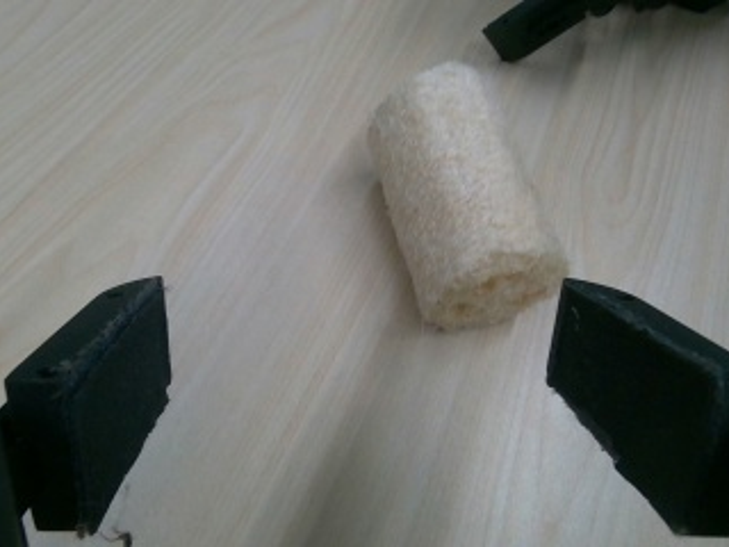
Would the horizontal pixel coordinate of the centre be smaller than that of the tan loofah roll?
yes
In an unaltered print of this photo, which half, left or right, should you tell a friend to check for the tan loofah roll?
right
